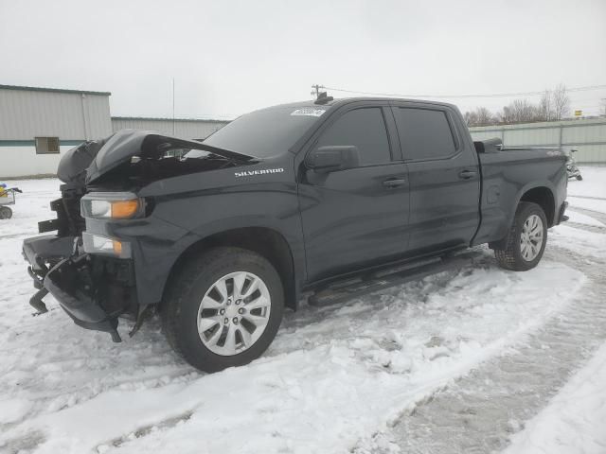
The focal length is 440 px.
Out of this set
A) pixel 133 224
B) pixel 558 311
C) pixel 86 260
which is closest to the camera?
pixel 133 224

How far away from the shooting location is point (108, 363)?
3.11m

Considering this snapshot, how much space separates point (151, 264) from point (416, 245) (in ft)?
7.58

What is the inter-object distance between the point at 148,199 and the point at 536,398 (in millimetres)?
2570

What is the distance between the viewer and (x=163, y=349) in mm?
3307

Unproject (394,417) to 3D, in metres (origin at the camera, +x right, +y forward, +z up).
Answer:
(0.51, 2.41, -1.06)

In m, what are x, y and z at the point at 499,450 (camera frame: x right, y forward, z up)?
(0.97, 2.16, -1.11)

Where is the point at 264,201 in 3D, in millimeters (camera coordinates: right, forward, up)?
(-259, 2941, 169)

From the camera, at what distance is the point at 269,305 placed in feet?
9.89

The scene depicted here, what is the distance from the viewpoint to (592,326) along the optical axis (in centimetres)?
351

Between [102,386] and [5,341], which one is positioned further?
[5,341]

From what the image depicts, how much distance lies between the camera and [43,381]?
289 cm

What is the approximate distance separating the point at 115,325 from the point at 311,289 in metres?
1.42

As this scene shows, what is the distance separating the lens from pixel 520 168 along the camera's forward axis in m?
4.71

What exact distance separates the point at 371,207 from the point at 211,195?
1.34 m

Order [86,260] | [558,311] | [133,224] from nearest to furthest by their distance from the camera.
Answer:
[133,224], [86,260], [558,311]

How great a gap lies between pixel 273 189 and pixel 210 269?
69 centimetres

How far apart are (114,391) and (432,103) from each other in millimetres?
3678

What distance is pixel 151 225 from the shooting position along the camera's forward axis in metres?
2.56

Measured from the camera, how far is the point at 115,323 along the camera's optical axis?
8.75 feet

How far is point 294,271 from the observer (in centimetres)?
315

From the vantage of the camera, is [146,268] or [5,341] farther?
[5,341]

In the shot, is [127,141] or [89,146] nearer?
[127,141]
